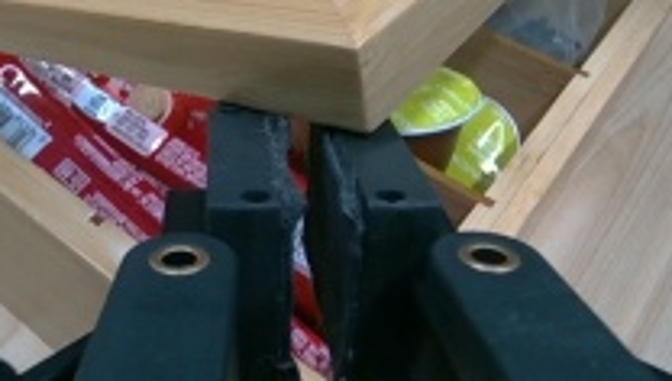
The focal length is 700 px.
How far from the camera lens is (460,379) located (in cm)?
7.6

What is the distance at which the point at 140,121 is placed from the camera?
19.9 centimetres

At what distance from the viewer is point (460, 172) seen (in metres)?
0.230

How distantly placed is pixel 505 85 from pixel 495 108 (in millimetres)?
10

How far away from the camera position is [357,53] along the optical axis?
3.49 inches

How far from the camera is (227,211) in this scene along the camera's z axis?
7.9 cm

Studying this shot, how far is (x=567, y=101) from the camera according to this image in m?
0.219

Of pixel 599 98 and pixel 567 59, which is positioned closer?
pixel 599 98

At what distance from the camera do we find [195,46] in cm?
9.8

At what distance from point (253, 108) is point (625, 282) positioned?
0.702 feet

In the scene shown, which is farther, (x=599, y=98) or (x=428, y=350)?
(x=599, y=98)

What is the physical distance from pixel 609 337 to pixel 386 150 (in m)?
0.037

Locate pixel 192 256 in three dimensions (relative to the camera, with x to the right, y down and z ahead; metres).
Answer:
(-0.016, 0.007, 0.075)

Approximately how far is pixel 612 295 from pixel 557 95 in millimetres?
81

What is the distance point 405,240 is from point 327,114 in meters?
0.024

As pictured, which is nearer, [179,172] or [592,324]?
[592,324]

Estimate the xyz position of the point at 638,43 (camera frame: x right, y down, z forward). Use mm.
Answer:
(100, -50, 248)

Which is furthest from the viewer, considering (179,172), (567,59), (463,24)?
(567,59)

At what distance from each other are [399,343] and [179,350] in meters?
0.033

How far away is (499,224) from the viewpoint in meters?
0.181

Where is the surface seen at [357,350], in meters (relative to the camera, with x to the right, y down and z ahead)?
(0.002, 0.019, 0.087)

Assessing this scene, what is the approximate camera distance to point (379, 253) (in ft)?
0.270

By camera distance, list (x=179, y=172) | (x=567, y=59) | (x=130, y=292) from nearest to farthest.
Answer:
(x=130, y=292) → (x=179, y=172) → (x=567, y=59)
